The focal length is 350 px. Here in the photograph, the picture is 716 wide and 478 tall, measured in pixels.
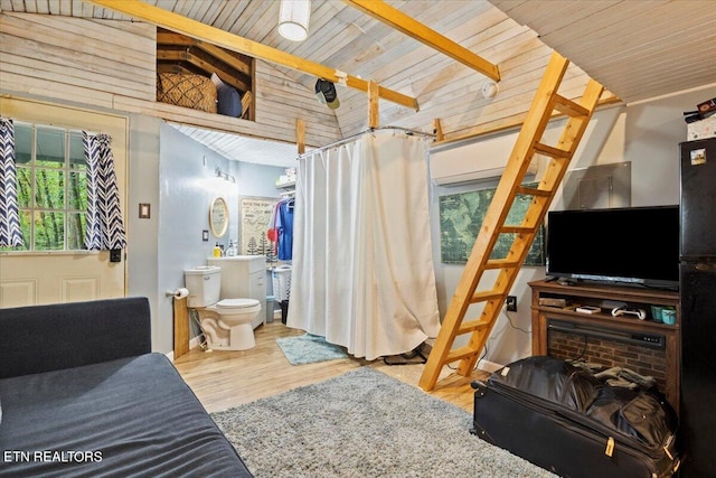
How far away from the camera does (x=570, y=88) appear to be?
101 inches

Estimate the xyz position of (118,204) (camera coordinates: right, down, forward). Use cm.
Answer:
(-198, -29, 290)

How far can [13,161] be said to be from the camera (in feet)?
8.14

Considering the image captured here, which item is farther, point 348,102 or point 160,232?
point 348,102

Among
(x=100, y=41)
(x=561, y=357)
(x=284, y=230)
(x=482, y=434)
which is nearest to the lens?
(x=482, y=434)

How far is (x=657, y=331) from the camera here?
1896 mm

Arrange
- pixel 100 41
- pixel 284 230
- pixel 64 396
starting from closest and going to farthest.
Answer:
pixel 64 396 → pixel 100 41 → pixel 284 230

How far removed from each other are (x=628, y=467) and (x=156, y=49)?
14.2ft

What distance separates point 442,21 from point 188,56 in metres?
2.45

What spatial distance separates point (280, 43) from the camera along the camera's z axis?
343 centimetres

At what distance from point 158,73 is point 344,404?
3.38 meters

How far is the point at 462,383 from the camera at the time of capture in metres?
2.78

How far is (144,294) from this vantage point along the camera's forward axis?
3.10 meters

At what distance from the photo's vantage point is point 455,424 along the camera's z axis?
2.11m

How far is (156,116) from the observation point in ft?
10.4

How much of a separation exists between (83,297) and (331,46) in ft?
10.0

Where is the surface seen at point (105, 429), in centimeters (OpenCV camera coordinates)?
(-88, 66, 122)

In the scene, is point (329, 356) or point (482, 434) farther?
point (329, 356)

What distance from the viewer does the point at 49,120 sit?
2.69 m

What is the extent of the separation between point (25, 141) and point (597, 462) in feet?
13.4

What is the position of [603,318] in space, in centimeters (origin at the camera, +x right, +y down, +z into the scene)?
(144, 47, 206)

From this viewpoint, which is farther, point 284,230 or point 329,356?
point 284,230

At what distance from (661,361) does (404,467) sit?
159cm
